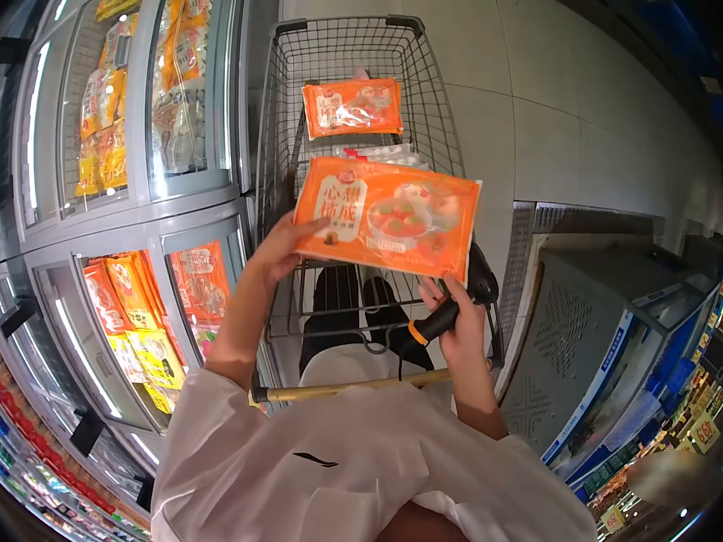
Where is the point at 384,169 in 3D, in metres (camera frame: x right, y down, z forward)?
(0.037, -0.157, 0.411)

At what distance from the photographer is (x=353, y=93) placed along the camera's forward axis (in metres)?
0.673

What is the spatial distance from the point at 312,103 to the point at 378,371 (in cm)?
71.5

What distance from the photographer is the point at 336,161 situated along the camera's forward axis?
1.362ft

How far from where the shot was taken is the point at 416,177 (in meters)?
0.402

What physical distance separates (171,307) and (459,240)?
0.553 m

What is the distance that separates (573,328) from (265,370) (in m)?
1.576

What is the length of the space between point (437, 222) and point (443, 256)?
0.051 meters

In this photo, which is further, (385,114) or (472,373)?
(385,114)

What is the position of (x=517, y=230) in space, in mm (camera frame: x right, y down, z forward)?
(930, -238, 1454)

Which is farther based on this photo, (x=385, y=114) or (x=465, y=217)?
(x=385, y=114)

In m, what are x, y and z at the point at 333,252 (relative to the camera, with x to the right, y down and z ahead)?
(-0.040, -0.027, 0.399)

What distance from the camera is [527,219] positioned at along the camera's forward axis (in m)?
1.450

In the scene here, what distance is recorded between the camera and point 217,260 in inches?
26.94

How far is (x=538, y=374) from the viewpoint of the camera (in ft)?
5.021

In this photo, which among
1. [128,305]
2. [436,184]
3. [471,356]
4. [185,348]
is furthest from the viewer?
[128,305]

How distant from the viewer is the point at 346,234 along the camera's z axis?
1.297 ft

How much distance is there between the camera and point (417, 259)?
381 mm

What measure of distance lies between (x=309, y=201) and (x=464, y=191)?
236mm

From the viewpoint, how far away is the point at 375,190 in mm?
398

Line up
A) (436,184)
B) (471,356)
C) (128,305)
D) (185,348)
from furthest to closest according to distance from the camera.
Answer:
(128,305)
(185,348)
(436,184)
(471,356)

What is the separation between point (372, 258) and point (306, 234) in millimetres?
99

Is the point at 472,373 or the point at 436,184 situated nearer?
the point at 472,373
